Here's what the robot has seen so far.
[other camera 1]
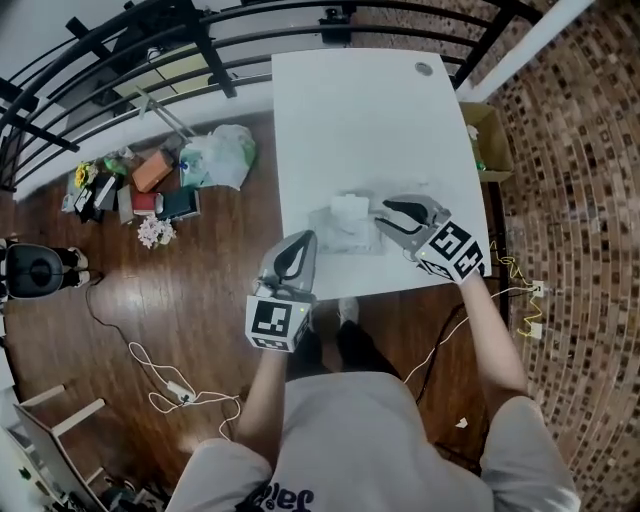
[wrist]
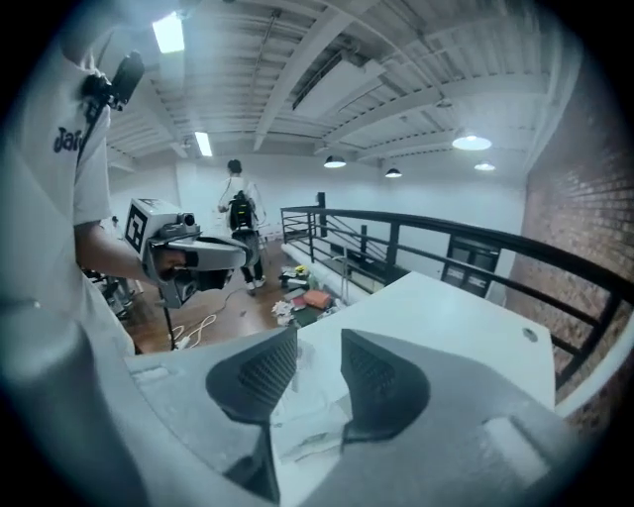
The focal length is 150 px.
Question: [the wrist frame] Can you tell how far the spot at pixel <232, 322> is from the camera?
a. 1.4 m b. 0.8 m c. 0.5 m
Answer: a

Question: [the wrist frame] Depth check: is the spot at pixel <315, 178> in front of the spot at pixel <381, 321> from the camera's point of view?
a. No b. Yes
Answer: a

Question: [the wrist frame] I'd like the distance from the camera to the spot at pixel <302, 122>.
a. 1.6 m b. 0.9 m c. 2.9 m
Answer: c

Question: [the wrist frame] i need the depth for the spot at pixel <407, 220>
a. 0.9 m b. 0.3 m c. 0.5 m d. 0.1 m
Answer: a

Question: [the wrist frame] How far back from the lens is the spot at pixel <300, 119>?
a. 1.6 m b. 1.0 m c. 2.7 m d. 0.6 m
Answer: c

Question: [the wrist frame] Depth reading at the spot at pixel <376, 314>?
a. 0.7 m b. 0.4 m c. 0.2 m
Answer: b

